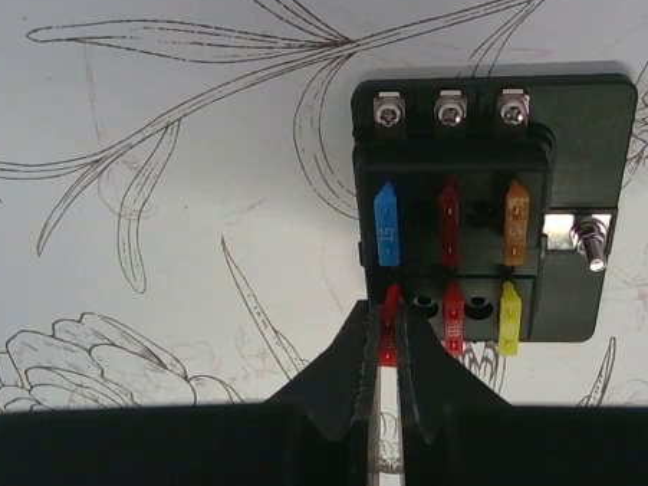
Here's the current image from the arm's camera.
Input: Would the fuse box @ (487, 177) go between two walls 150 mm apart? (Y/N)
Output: Y
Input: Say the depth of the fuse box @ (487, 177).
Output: roughly 136 mm
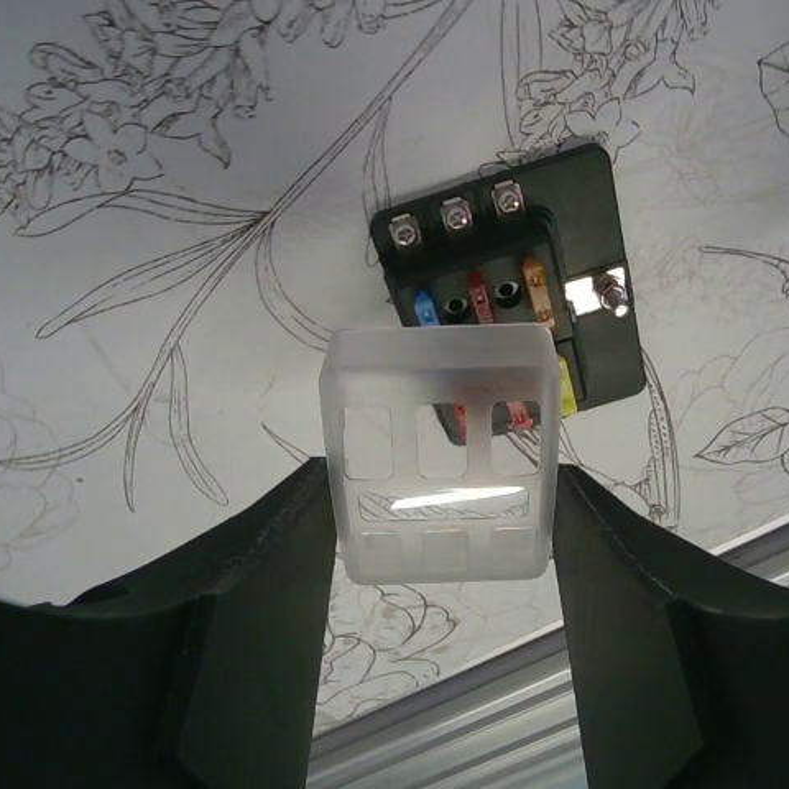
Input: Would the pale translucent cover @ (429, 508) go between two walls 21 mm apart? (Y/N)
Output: N
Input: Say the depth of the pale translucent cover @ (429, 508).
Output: roughly 146 mm
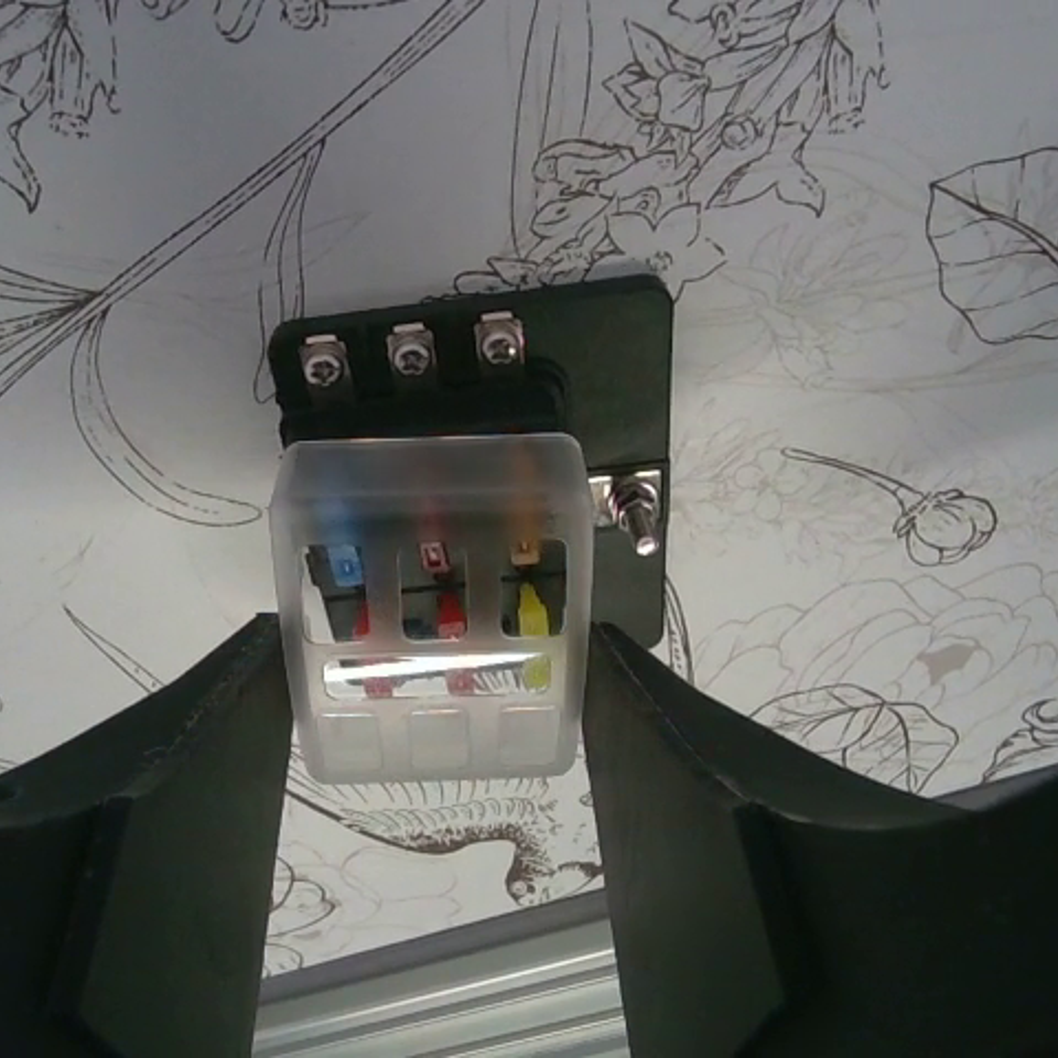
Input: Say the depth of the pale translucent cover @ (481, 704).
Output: roughly 147 mm
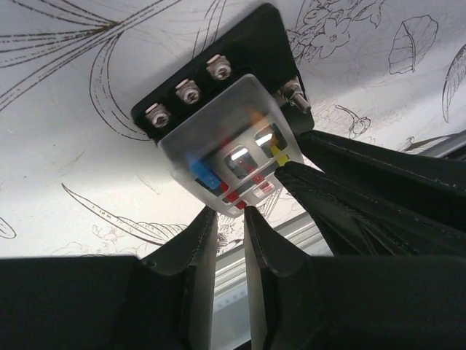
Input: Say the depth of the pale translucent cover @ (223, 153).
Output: roughly 116 mm
